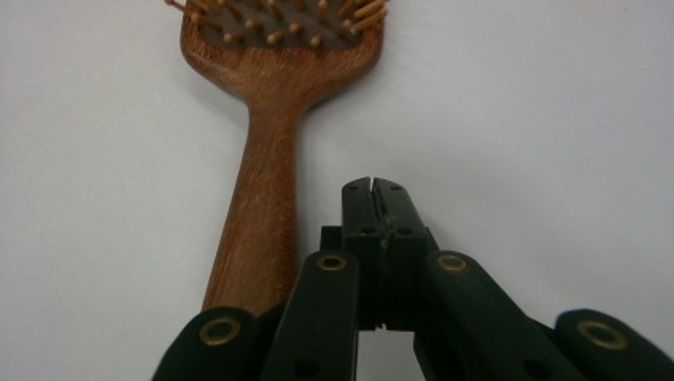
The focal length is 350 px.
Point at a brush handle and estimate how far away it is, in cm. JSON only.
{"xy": [253, 270], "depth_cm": 8.4}
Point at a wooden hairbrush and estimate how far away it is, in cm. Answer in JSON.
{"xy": [282, 51], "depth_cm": 12.9}
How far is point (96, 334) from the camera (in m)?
0.11
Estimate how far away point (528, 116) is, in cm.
14.1
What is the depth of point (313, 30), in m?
0.13
